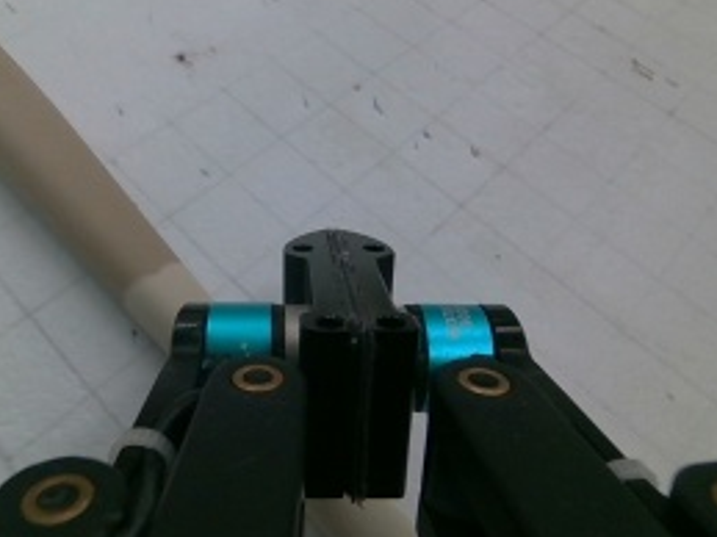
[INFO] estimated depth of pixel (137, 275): 4 in
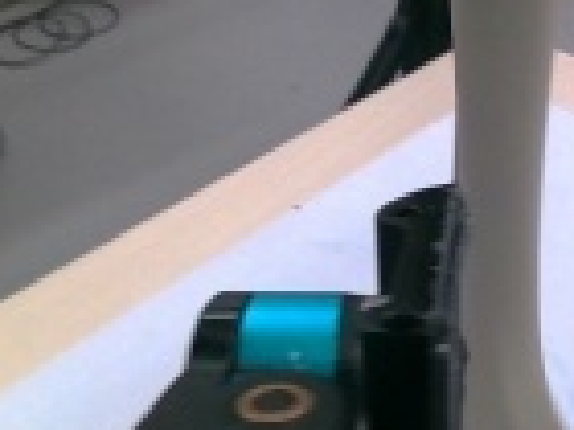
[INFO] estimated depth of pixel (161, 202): 62 in
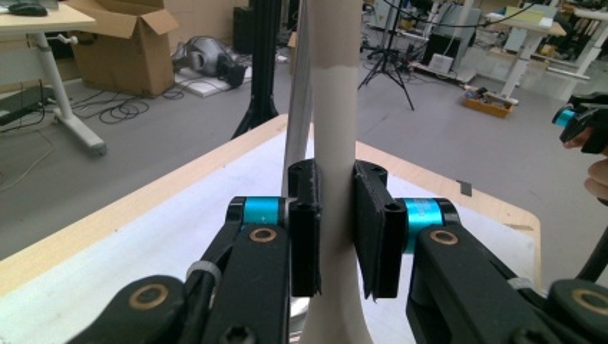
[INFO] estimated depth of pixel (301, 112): 10 in
